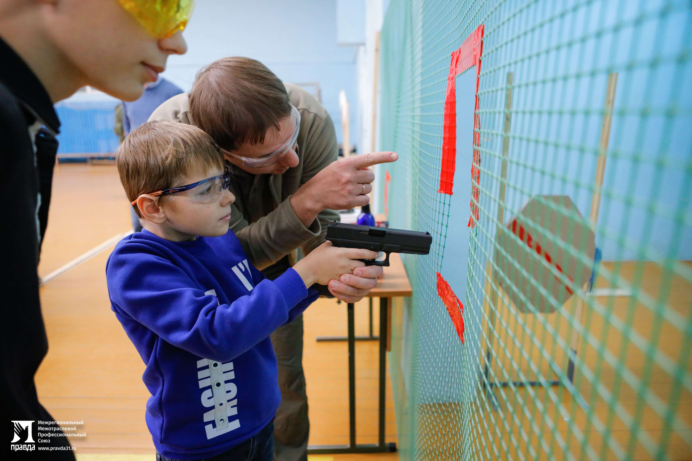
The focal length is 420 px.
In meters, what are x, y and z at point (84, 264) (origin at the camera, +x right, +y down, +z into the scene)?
(-2.20, 0.29, 3.53)

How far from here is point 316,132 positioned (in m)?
1.11

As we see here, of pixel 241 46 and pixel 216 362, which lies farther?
pixel 241 46

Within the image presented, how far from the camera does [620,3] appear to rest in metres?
0.25

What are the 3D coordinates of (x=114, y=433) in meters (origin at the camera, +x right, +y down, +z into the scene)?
(-0.91, 0.80, 1.65)

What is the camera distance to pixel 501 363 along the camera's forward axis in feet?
1.52

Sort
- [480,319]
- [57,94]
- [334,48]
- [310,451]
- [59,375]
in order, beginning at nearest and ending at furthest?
1. [57,94]
2. [480,319]
3. [310,451]
4. [59,375]
5. [334,48]

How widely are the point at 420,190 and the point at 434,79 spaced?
11.5 inches

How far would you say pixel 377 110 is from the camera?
10.1ft

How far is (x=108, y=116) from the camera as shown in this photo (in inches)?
362

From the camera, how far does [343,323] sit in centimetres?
258

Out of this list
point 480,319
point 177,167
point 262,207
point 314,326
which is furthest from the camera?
point 314,326

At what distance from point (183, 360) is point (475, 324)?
50 cm

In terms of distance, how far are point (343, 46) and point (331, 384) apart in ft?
27.3

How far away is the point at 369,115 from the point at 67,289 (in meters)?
2.68

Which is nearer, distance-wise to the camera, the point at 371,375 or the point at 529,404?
the point at 529,404

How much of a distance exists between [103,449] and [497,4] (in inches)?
74.2

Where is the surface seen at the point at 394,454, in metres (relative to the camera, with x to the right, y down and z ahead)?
(0.18, 0.84, 1.58)

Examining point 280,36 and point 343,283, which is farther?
point 280,36

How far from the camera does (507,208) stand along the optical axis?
435 mm

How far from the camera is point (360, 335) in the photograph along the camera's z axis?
2.44 meters

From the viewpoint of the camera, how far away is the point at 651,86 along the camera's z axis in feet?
0.72

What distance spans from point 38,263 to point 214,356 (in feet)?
1.05
